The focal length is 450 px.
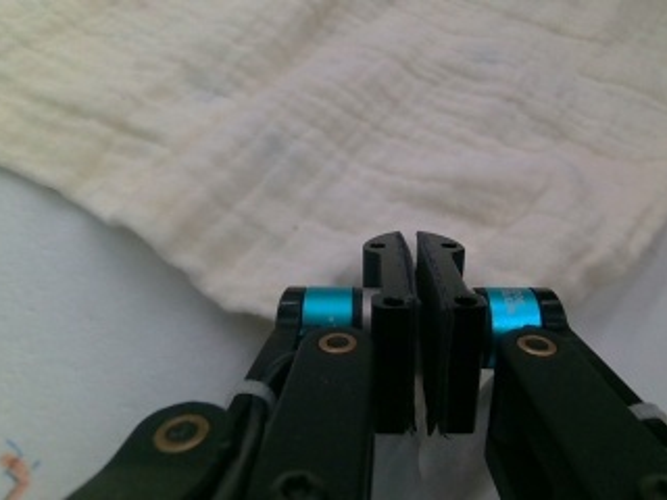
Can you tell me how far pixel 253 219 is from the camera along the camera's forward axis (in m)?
0.130

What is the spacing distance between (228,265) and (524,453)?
3.33 inches

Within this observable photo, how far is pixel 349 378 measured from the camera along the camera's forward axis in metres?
0.063

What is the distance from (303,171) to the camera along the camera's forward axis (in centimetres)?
13.9

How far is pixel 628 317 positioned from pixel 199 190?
125mm

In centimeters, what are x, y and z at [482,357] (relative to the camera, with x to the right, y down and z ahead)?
(2.6, 1.9, 7.7)

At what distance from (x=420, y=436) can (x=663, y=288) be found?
86 millimetres

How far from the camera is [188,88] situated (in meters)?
0.154

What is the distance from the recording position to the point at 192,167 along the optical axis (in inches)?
5.48

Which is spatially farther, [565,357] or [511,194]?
[511,194]

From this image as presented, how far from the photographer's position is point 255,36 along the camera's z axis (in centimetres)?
16.4

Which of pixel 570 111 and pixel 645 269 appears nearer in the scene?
pixel 645 269

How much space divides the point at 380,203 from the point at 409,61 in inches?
2.60

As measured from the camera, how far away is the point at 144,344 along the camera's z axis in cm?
11.3

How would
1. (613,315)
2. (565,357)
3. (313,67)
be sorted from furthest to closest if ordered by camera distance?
(313,67)
(613,315)
(565,357)

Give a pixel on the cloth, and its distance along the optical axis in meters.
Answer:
(390, 126), 0.149 meters

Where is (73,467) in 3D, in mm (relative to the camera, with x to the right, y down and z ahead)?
(-55, 46, 99)

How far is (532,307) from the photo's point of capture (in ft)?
0.256
